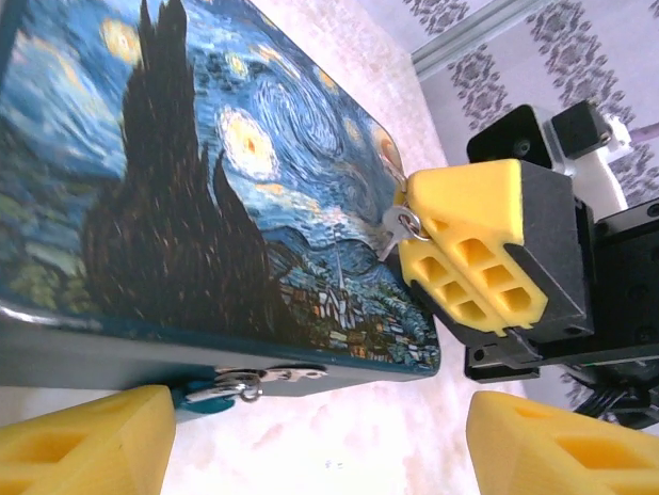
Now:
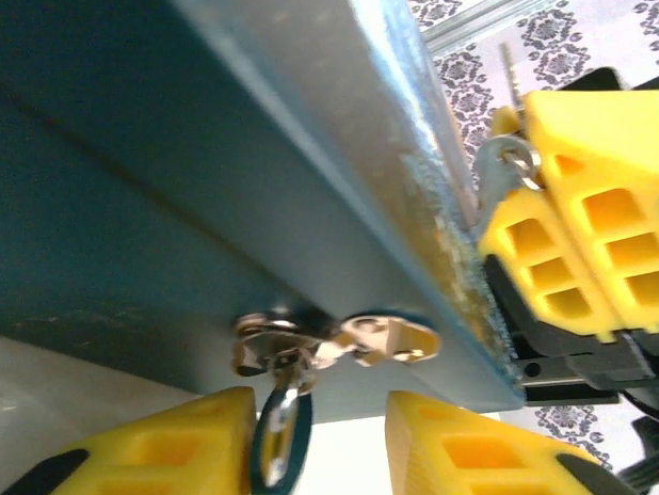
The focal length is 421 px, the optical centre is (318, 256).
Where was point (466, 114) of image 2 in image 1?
[482, 112]
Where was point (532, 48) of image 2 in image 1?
[543, 42]
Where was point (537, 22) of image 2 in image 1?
[546, 16]
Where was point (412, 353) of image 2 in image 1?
moved
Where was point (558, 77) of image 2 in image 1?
[570, 67]
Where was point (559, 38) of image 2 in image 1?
[569, 29]
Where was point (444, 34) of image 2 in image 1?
[455, 39]
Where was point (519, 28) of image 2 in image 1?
[529, 23]
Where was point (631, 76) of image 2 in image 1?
[644, 59]
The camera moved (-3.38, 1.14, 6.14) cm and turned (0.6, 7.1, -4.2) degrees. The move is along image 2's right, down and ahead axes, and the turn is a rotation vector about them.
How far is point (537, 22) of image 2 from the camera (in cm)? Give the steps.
Match in image 1: (546, 16)
Lens distortion: small
With the camera's turn undone = (546, 16) rotated by (-0.6, -7.1, 4.2) degrees = (497, 50)
Shift in x = 497 - 537 = -40 px
Pixels from centre = 497 - 318 = 179 px
Depth = (focal length × move right - pixels from centre × move ahead) / shift = (421 × (-3.38) - 179 × 6.14) / (-40) = (-1422.98 - 1099.06) / (-40) = -2522.04 / (-40) = 63.1 cm
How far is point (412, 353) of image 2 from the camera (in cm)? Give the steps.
Match in image 1: it moved, so can't triangulate
Estimated depth ≈ 7.1 cm
